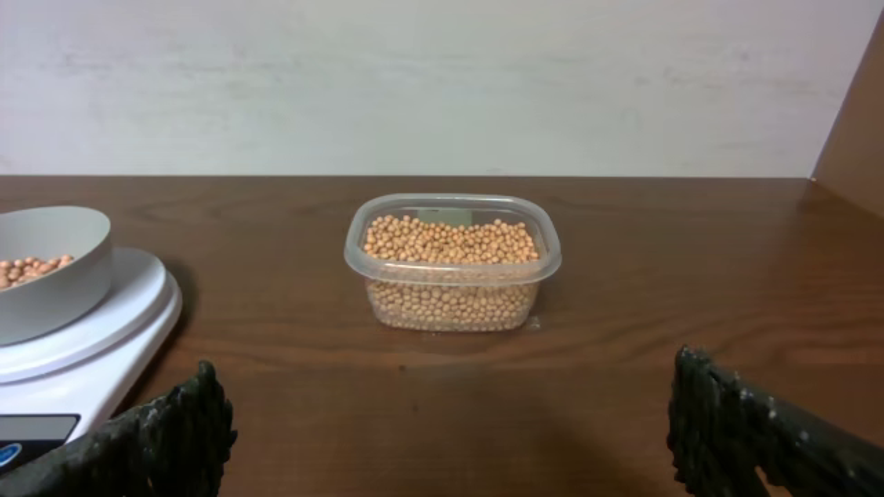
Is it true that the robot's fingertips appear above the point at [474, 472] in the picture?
yes
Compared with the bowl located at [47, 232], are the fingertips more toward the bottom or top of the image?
bottom
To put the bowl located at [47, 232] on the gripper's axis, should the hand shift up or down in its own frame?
down
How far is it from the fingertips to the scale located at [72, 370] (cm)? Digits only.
30.6
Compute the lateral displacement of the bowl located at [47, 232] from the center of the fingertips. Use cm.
left by 30.3
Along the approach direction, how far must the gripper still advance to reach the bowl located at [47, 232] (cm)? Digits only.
24.2
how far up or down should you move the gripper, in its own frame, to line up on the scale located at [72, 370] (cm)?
down by 12.0
